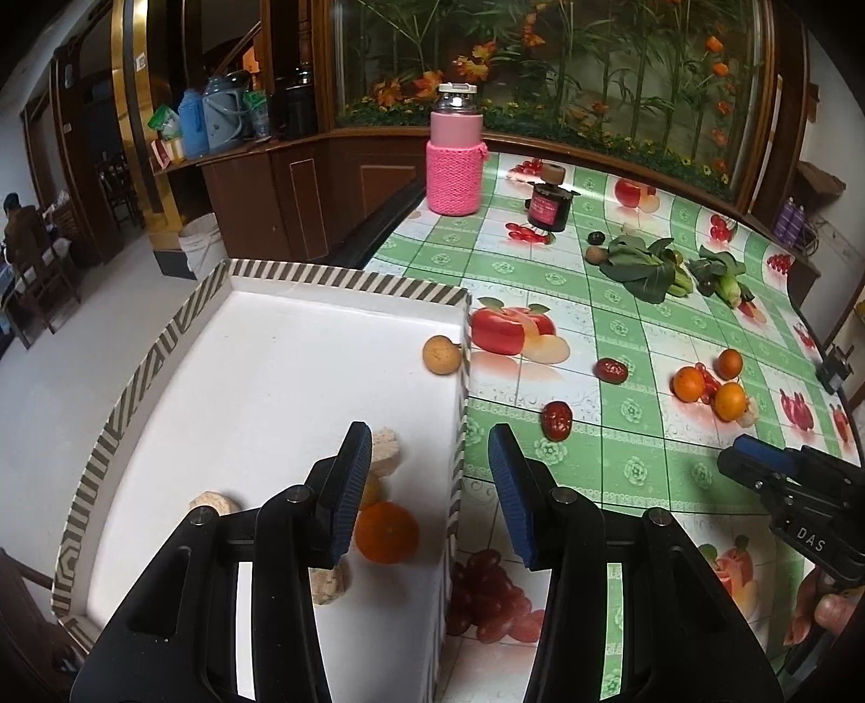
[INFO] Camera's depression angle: 47°
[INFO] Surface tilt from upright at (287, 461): 90°
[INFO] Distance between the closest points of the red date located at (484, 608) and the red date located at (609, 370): 18.0 cm
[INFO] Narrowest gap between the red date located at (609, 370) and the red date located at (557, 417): 5.5 cm
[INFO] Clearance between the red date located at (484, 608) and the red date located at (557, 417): 10.6 cm
